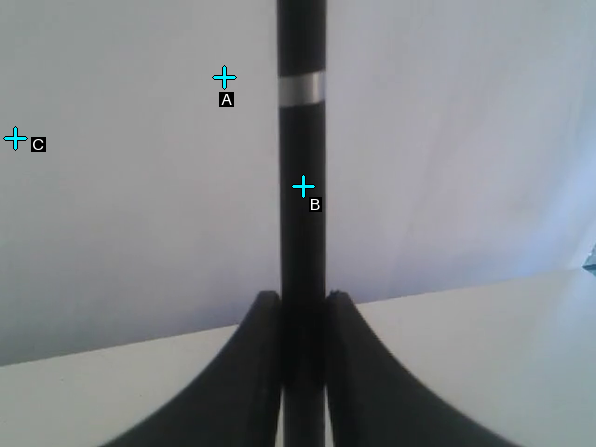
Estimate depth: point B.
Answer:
Roughly 0.093 metres.
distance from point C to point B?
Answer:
0.355 metres
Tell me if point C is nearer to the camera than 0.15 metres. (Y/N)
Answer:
N
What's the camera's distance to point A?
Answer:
0.403 metres.
